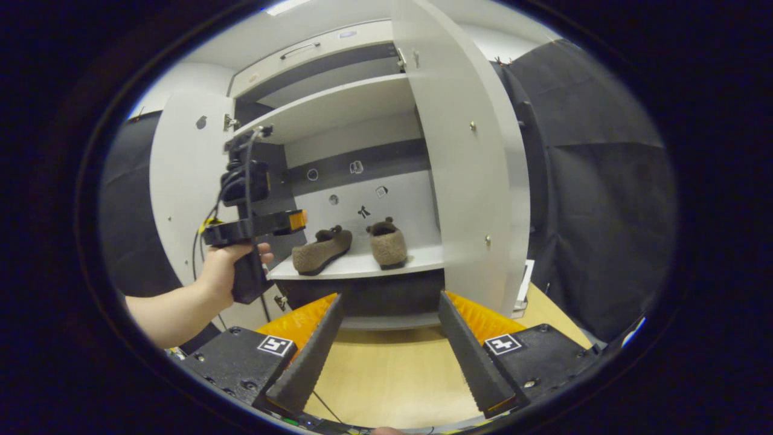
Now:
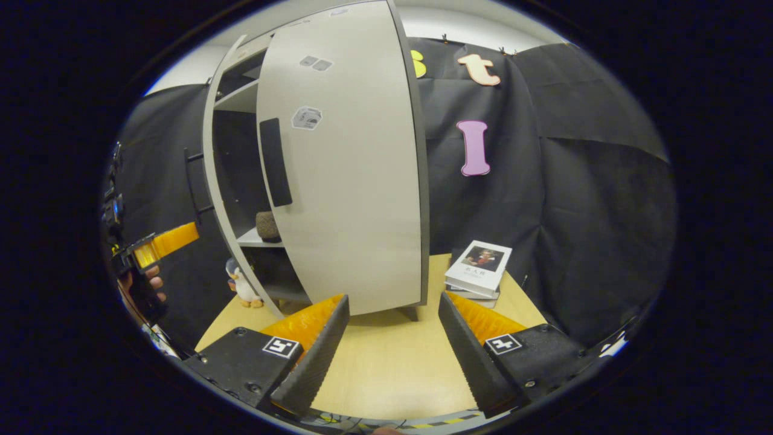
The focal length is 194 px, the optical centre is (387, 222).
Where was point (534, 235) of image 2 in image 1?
[552, 244]
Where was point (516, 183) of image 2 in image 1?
[530, 196]
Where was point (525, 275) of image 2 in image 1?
[547, 283]
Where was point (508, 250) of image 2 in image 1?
[531, 262]
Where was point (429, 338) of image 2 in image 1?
hidden
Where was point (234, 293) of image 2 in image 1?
hidden
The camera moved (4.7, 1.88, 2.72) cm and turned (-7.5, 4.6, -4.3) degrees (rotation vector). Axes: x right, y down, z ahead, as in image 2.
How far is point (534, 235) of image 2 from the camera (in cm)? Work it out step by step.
In image 1: (552, 244)
Lens distortion: too large to triangulate
Depth ≈ 100.3 cm
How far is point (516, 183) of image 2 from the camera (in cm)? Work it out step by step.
In image 1: (530, 196)
Lens distortion: too large to triangulate
Depth ≈ 89.6 cm
